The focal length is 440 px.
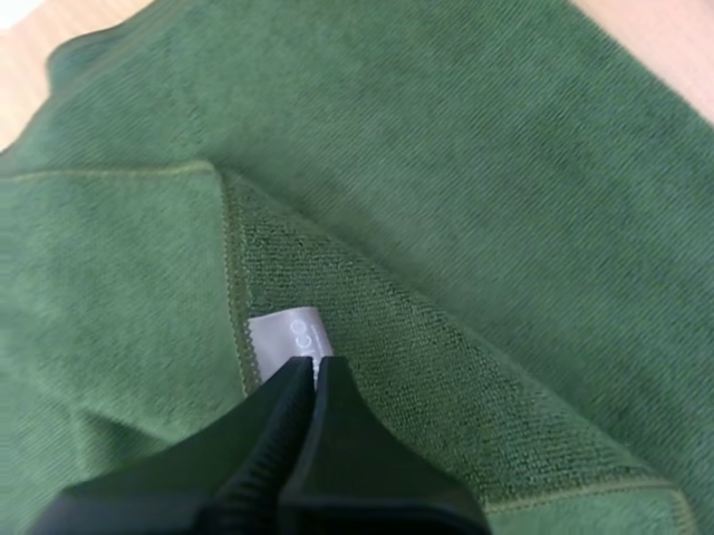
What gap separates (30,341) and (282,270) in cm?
12.9

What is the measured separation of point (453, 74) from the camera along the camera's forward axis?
0.19 m

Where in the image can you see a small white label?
(283, 340)

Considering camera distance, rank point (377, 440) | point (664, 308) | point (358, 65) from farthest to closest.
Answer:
point (358, 65), point (664, 308), point (377, 440)

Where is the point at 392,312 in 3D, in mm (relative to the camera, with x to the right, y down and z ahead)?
(10, 18, 159)

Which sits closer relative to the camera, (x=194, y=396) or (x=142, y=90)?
(x=194, y=396)

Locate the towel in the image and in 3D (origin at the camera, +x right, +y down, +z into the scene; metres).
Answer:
[502,168], at (0.060, -0.041, 0.187)

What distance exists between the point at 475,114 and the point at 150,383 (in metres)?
0.18

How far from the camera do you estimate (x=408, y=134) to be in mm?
192

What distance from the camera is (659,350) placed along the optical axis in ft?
0.57

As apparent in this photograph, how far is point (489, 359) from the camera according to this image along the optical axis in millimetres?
151

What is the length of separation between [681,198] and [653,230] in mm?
18

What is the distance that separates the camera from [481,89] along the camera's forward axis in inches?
7.52

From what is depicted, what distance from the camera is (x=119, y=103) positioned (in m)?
0.21

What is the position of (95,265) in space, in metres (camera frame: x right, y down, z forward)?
(-0.124, 0.001, 0.198)

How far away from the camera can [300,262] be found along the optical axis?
166 millimetres

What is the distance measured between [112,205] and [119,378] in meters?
0.08

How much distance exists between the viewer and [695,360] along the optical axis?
17.2 centimetres
